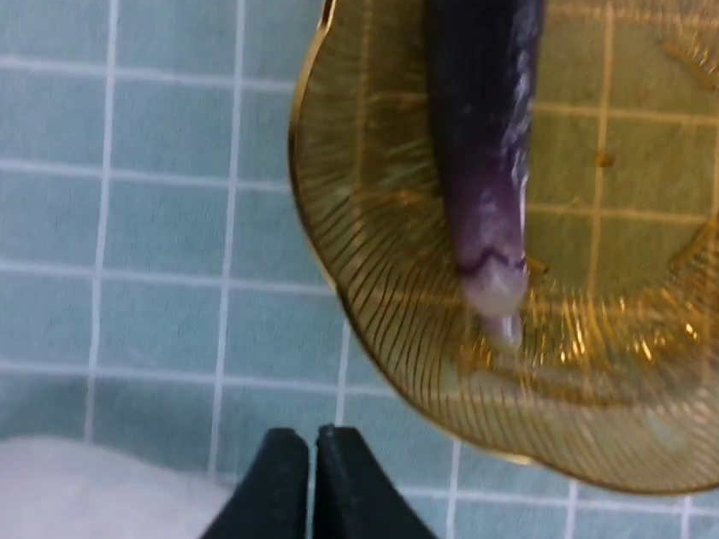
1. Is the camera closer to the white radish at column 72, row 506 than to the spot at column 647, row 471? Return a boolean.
True
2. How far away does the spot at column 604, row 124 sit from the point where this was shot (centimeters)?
31.4
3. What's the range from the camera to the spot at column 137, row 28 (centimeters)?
28.9
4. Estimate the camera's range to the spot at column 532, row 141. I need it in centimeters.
31.0
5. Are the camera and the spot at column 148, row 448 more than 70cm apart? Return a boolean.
False
